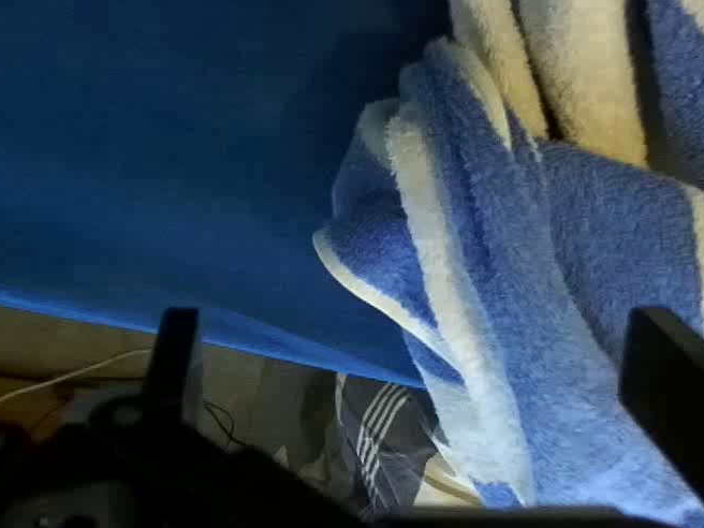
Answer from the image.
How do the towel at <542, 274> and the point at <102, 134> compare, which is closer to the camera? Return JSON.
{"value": "towel at <542, 274>"}
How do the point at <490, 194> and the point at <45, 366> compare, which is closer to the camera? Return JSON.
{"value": "point at <490, 194>"}
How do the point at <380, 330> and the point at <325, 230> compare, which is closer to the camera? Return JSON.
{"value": "point at <325, 230>"}
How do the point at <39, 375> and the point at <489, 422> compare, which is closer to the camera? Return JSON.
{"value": "point at <489, 422>"}
